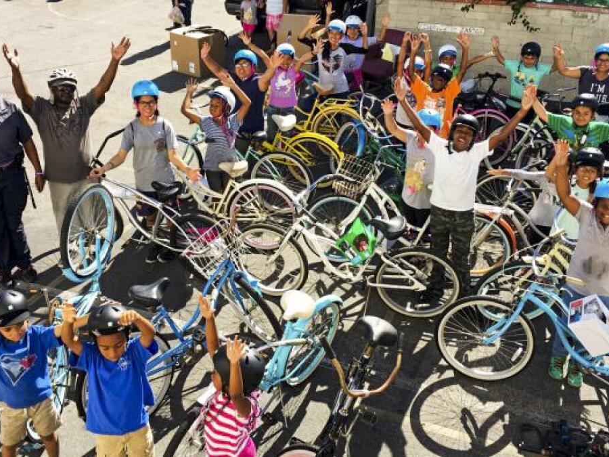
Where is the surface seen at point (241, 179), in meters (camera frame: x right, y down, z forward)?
(-0.87, -0.69, 8.19)

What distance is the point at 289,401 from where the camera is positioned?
494 cm

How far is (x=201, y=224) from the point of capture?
19.6 ft

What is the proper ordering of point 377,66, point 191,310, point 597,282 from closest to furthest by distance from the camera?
point 597,282 → point 191,310 → point 377,66

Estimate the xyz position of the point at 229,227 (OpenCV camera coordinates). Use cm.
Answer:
(-69, -1, 544)

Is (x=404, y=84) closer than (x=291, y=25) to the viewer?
Yes

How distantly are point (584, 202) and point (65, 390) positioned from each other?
4.44 meters

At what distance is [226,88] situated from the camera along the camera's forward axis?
22.5 ft

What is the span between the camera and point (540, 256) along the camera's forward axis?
212 inches

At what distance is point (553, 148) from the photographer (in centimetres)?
766

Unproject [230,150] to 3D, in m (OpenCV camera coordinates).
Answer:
(-0.85, -0.89, 6.77)

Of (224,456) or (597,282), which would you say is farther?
(597,282)

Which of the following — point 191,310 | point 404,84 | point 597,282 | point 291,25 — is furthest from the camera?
point 291,25

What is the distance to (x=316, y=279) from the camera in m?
6.50

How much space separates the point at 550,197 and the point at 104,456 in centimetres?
465

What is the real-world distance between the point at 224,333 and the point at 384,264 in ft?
5.53

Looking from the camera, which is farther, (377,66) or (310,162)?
(377,66)

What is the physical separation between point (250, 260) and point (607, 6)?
8236 millimetres

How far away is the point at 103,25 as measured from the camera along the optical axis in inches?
632

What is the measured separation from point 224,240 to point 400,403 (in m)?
2.09

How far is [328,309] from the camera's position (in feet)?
17.1

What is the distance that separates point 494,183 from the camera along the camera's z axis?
7.82 m

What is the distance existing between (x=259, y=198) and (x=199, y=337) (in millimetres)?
1955
